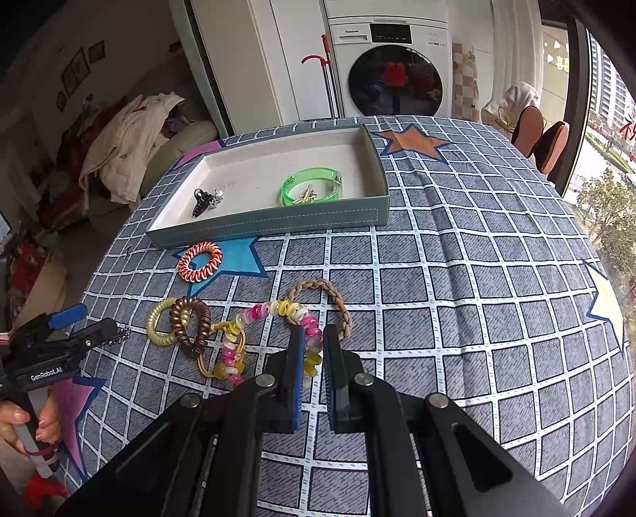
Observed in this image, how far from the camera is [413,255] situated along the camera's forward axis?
0.679 ft

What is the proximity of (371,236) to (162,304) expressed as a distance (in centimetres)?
22.1

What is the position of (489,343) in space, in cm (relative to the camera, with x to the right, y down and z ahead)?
(13.4, 5.4, 14.3)

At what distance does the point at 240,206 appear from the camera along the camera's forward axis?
296 mm

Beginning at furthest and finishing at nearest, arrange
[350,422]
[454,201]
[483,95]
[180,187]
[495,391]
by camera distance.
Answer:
[483,95]
[180,187]
[454,201]
[495,391]
[350,422]

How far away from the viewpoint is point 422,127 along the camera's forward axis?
1.225ft

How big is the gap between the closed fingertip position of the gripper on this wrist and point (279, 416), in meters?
0.068

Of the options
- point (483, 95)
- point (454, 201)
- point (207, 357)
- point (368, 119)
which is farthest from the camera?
point (483, 95)

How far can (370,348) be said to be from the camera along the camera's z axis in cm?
16.3

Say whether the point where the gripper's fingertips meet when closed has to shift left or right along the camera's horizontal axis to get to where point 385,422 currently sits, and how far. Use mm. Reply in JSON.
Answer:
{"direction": "right", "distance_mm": 18}

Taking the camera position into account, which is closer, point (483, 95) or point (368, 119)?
point (368, 119)

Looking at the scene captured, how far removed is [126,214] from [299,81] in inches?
45.81

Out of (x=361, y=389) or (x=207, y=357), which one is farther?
(x=207, y=357)

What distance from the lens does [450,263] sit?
192 mm

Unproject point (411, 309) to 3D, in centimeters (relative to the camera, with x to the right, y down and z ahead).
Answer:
(7.7, 2.9, 17.6)

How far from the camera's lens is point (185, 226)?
0.246 metres

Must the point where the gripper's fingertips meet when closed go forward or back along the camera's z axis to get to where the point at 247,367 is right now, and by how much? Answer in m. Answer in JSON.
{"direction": "forward", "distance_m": 0.041}

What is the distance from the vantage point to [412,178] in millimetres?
276

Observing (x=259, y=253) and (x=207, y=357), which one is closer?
(x=207, y=357)

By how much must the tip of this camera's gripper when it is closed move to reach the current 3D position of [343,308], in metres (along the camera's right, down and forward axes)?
(0.023, -0.009, 0.052)

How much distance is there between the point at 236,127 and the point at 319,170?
102.0 centimetres

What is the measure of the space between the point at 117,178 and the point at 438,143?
1225 mm

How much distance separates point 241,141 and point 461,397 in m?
0.567

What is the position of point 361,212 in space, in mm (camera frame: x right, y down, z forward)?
(47, -56, 221)

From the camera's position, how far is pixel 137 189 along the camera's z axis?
2.826 ft

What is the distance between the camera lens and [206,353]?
185 mm

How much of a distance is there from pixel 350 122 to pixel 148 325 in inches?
19.08
